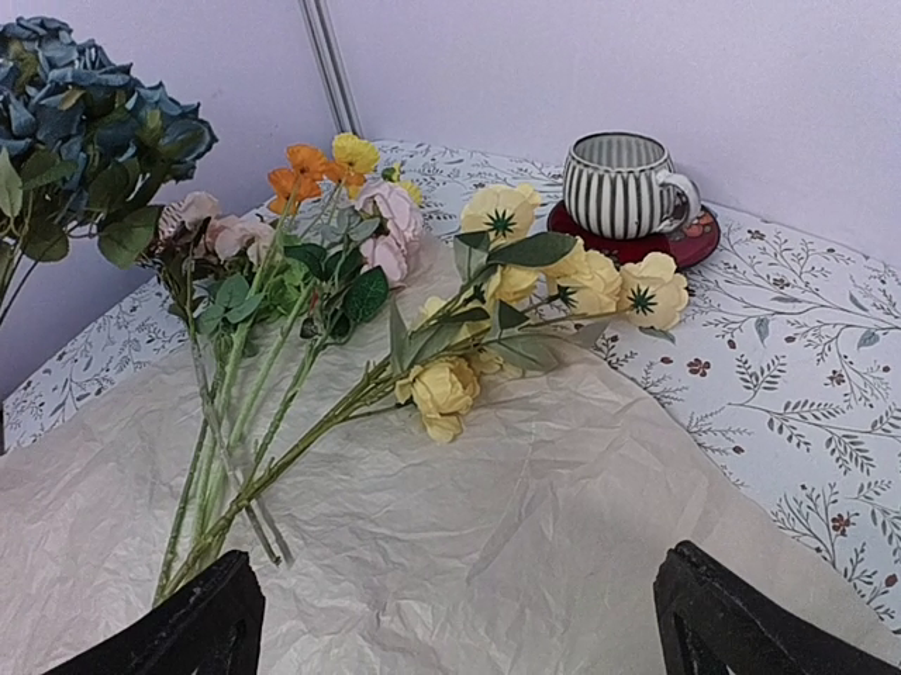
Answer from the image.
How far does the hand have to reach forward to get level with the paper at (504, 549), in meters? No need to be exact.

Still 0.10 meters.

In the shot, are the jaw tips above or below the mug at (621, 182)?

The jaw tips appear below the mug at (621, 182) in the shot.

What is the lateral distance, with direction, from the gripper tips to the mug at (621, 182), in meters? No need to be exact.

0.13 meters to the right.

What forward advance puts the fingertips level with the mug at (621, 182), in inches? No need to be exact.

Roughly 12 inches.

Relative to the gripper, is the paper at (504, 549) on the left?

No.

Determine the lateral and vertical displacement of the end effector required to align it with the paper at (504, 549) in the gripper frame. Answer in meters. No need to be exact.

It's 0.03 meters to the right and 0.11 meters down.

